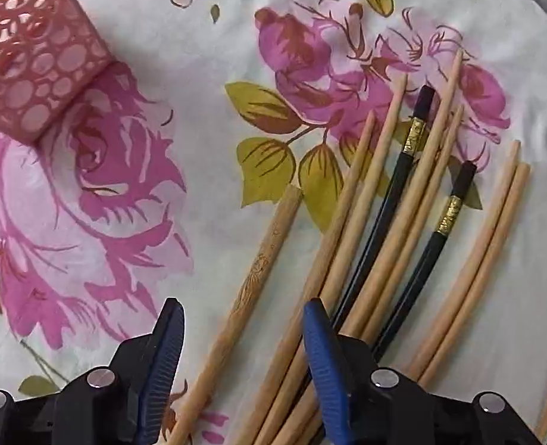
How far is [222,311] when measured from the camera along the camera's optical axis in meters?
0.15

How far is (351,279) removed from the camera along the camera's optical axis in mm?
160

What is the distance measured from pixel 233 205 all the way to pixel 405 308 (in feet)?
0.29

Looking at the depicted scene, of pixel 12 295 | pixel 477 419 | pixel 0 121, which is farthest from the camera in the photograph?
pixel 12 295

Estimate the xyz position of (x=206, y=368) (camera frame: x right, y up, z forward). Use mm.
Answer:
(-28, -64, 150)

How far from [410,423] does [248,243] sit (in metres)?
0.11

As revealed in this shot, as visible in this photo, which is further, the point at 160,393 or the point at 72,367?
the point at 72,367

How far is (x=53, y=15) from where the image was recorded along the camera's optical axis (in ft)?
0.37

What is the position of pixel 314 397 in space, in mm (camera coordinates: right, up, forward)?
(19, -75, 145)

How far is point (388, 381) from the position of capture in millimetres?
78

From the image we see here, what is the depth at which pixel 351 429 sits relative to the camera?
0.07 m

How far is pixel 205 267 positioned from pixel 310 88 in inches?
3.83

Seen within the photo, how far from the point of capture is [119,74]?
0.17 meters

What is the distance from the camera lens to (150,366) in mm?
83

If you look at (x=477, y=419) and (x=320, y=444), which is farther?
(x=320, y=444)

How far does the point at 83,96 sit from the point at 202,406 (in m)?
0.17

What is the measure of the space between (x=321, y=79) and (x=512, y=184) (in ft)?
0.38

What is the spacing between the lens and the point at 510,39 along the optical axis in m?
0.18

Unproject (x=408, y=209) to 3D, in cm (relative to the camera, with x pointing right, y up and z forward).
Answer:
(6.1, 0.6, 15.9)

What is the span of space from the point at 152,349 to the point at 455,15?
23.1 centimetres

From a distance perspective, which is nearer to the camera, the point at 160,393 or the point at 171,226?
the point at 160,393

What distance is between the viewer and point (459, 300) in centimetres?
15.4

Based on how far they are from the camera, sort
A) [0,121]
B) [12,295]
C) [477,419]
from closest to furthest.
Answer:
[477,419]
[0,121]
[12,295]
